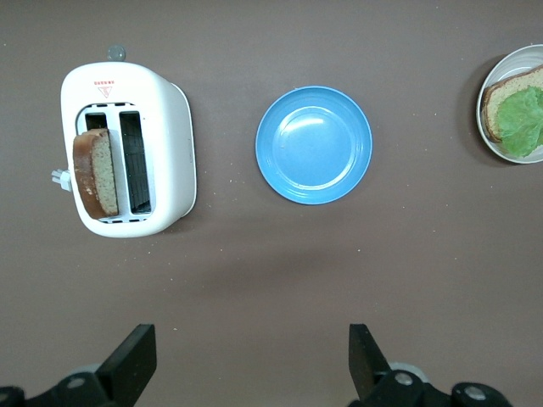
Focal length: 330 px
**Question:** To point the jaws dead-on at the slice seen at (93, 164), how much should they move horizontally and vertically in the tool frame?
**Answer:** left 19.0 centimetres, up 9.1 centimetres

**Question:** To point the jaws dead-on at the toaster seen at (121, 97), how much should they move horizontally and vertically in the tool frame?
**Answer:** left 17.7 centimetres, up 17.5 centimetres

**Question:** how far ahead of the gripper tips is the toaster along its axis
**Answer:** about 25.1 centimetres

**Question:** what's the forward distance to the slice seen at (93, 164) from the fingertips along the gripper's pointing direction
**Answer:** about 20.5 centimetres

